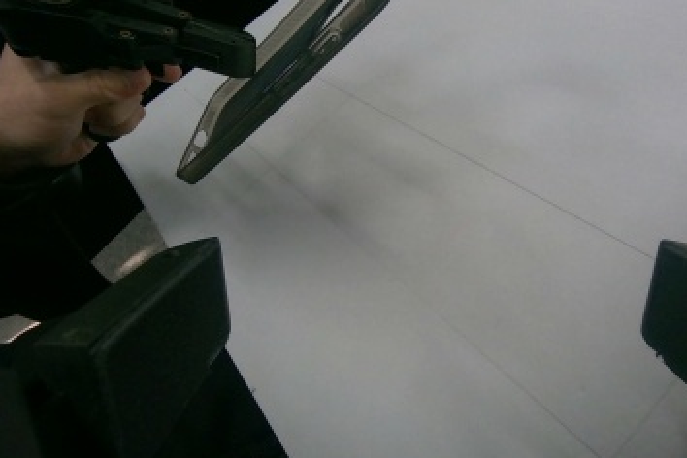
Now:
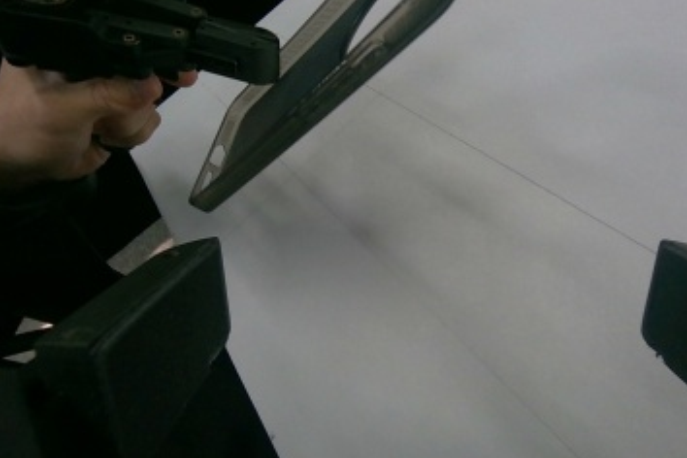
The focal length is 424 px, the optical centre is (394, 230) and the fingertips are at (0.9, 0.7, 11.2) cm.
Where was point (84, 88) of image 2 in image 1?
[80, 78]
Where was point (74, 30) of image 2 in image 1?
[77, 25]
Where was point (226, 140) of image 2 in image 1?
[207, 127]
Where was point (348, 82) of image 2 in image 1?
[312, 63]
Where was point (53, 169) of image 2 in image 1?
[45, 154]
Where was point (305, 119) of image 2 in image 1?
[278, 95]
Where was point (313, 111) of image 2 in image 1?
[285, 87]
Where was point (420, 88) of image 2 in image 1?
[383, 89]
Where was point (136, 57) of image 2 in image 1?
[131, 50]
